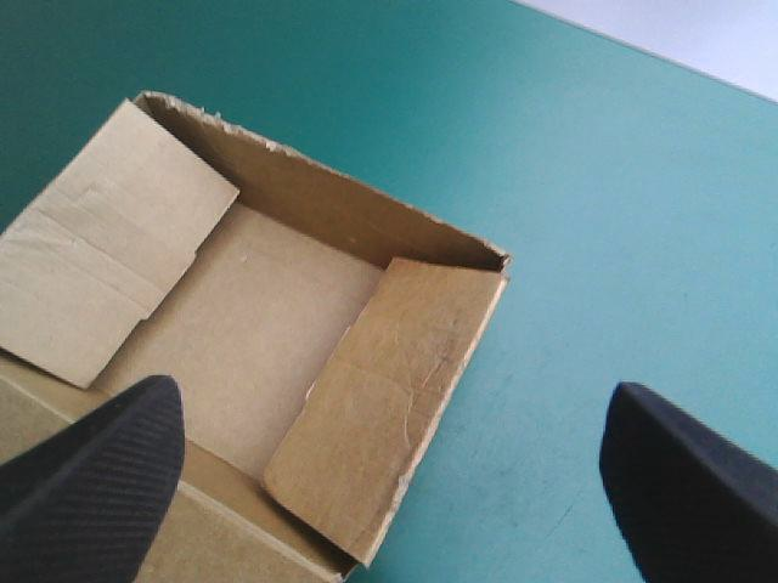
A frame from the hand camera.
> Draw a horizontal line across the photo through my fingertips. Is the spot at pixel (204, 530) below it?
Yes.
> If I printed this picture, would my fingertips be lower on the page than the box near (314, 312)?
Yes.
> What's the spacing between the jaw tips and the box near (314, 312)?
345 millimetres.
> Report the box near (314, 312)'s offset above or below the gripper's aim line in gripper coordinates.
126 millimetres down.
